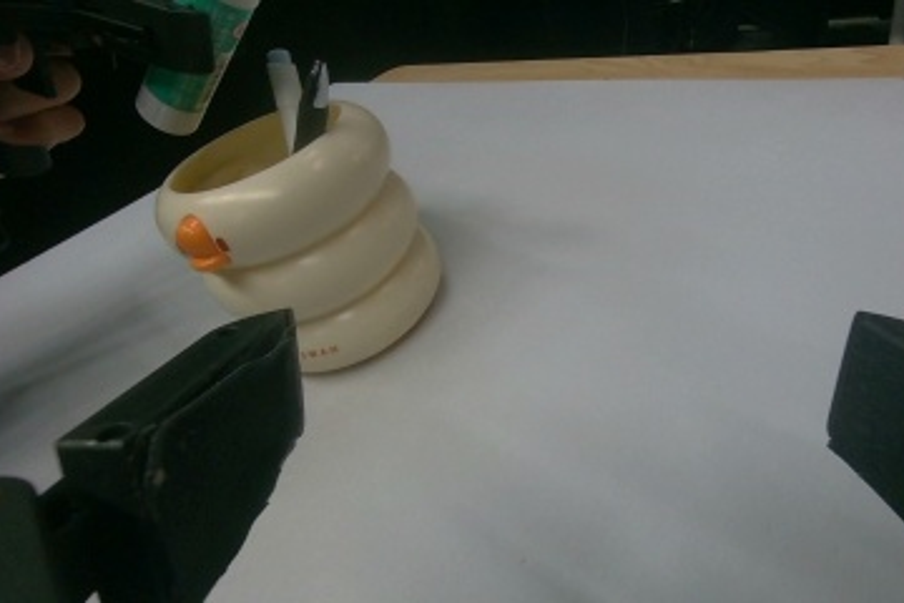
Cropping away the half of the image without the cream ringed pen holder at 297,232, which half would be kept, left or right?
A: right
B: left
B
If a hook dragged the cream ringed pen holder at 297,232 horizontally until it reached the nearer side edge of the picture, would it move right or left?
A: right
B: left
B
